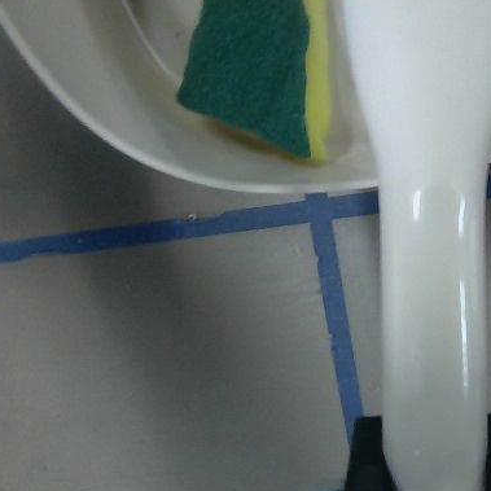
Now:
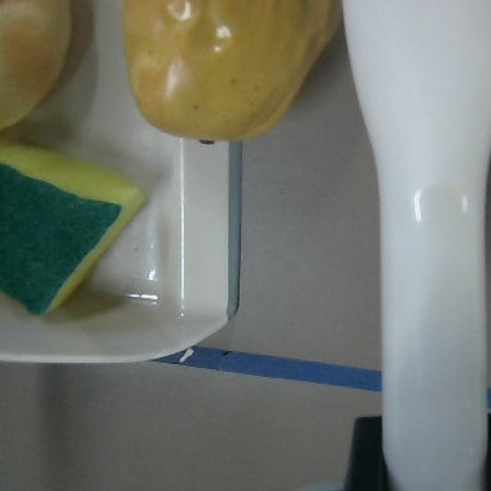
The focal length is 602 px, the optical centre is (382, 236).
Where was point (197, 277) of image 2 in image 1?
out of view
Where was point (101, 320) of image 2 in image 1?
hidden
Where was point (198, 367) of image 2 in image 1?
out of view
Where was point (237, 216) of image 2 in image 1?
out of view
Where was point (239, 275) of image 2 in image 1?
out of view
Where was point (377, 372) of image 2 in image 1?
out of view
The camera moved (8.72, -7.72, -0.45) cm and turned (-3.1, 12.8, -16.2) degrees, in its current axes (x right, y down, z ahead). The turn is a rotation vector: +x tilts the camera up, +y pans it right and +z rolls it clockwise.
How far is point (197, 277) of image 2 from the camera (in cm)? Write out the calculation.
Same point in image 1: out of view, so can't triangulate
Depth by eye ≈ 24.2 cm
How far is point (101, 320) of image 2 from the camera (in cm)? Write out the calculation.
Same point in image 1: hidden, so can't triangulate
Depth by eye ≈ 23.6 cm
